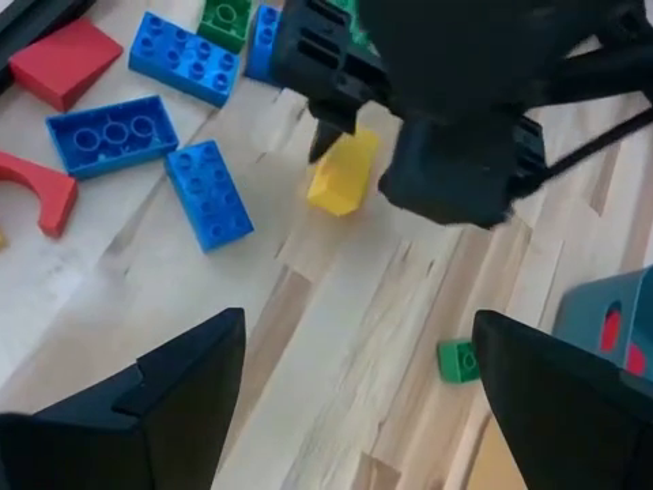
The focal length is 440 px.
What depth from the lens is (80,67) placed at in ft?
0.82

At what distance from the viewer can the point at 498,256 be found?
0.41m

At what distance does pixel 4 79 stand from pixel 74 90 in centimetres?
3.5

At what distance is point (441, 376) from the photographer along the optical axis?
36.1 cm

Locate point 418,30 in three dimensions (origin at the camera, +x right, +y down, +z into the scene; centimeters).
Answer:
(2.8, -6.5, 13.4)

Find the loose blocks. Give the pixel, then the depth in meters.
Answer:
[132,150], 0.261 meters

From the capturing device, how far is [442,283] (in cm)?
37.5

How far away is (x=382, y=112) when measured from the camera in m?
0.37

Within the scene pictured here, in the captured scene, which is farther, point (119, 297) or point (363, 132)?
point (363, 132)

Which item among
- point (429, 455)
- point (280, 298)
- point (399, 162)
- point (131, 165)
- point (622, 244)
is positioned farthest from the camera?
point (622, 244)

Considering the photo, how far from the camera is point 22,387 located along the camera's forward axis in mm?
229

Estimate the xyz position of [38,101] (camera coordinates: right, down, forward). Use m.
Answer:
(-0.168, -0.084, 0.252)

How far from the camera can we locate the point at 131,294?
26.1 centimetres

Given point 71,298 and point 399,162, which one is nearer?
point 399,162

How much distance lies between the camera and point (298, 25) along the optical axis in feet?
0.67

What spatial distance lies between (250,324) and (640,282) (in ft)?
1.07

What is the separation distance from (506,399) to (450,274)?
30.1 cm

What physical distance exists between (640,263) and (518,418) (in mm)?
545
